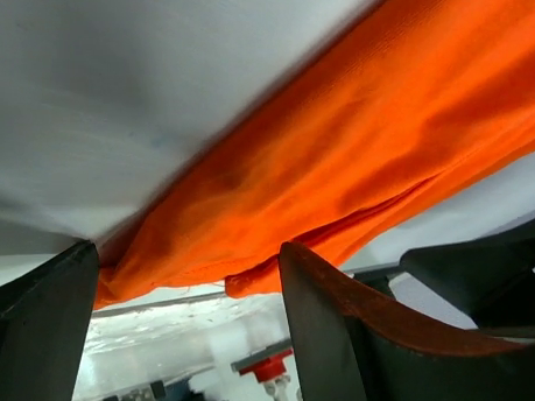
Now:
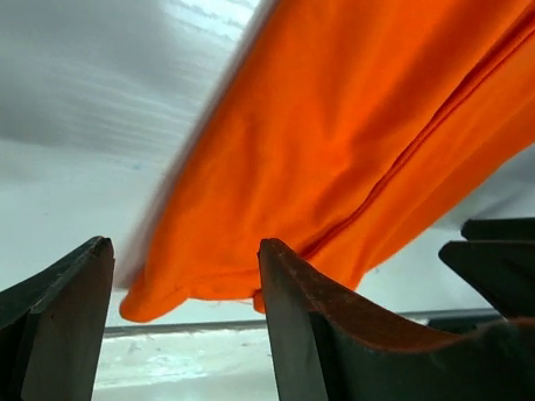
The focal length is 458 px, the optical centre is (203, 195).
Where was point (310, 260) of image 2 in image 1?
[311, 247]
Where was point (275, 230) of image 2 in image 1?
[288, 219]
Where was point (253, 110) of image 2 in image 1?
[371, 76]
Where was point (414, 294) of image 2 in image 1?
[357, 256]
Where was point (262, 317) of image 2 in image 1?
[218, 289]
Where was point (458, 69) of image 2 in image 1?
out of view
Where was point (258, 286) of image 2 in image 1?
[240, 271]
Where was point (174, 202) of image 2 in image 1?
[195, 193]
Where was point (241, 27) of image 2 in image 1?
out of view
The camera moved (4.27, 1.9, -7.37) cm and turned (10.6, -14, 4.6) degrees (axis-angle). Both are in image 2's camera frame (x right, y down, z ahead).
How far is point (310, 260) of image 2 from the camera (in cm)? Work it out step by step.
Same point in image 1: (311, 247)
Lens distortion: small
Corrected for the turn = (311, 247) rotated by (-10.6, 14, -4.6) degrees = (455, 331)
Disparity in x = 455 - 310 = 145 px
Pixels from centre = 455 - 203 = 252 px
Depth = (focal length * move right - pixels from centre * move ahead) / disparity = (458 * 4.27 - 252 * (-7.37)) / 145 = (1955.66 - (-1857.24)) / 145 = 3812.9 / 145 = 26.3 cm
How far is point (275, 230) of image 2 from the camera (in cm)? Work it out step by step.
Same point in image 1: (288, 219)
Lens distortion: small
Corrected for the turn = (288, 219) rotated by (-10.6, 14, -4.6) degrees = (422, 299)
Disparity in x = 422 - 275 = 147 px
Pixels from centre = 422 - 203 = 219 px
Depth = (focal length * move right - pixels from centre * move ahead) / disparity = (458 * 4.27 - 219 * (-7.37)) / 147 = (1955.66 - (-1614.03)) / 147 = 3569.69 / 147 = 24.3 cm
